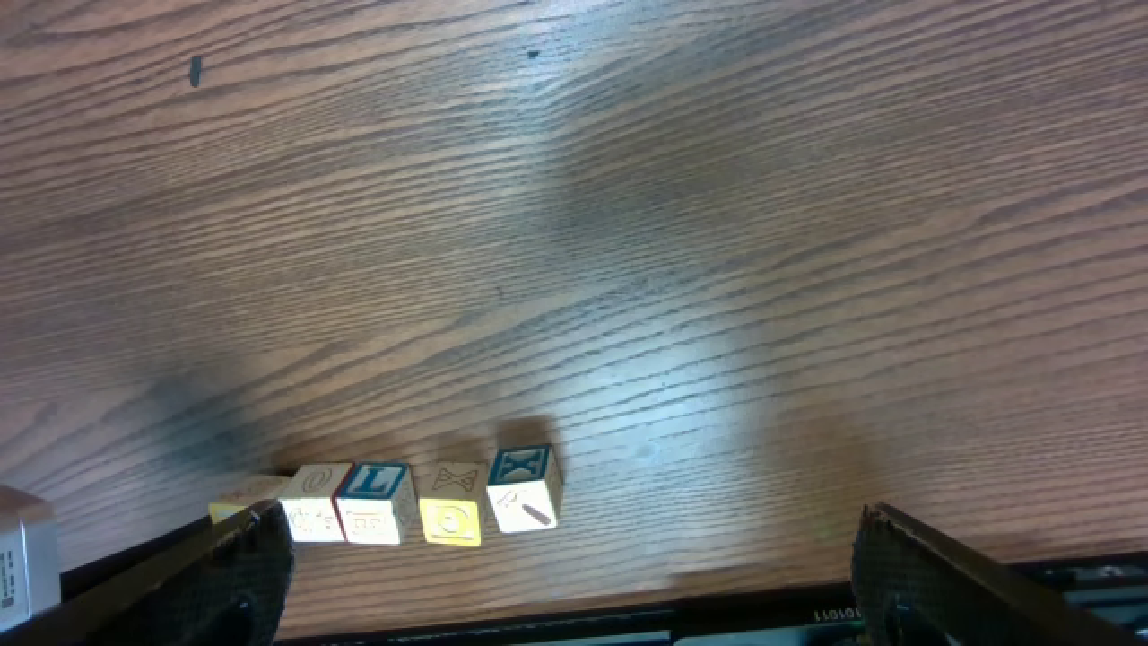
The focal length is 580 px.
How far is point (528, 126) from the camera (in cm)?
23.8
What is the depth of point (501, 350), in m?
0.28
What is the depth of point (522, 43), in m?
0.23
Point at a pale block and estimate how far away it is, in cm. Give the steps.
Location: (309, 492)
Edge pixels: (315, 465), (315, 541)
Span in pixels = 541 − 465 = 76 px
Physical span ≈ 3.9 cm
Distance from the camera = focal length × physical span / span in pixels = 580 × 3.9 / 76 = 29.8 cm
